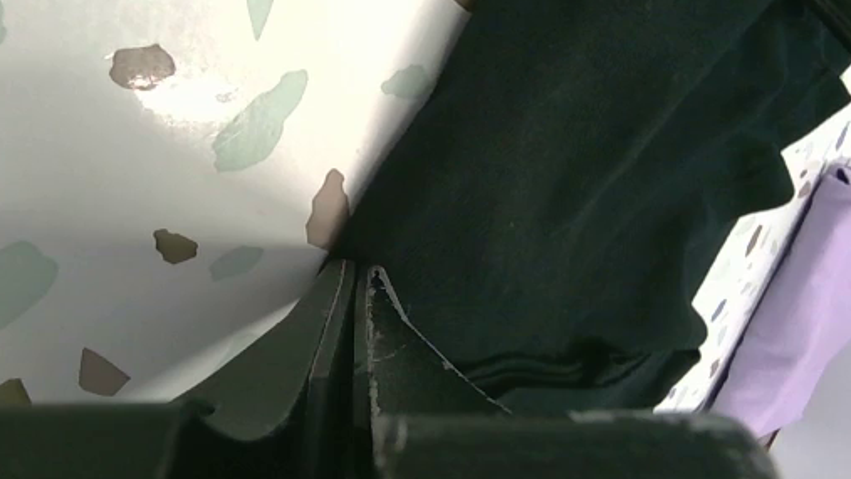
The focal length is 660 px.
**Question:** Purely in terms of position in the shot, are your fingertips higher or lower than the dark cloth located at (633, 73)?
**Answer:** lower

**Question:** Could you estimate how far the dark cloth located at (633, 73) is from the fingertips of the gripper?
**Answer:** 91 mm

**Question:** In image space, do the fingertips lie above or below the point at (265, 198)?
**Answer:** below

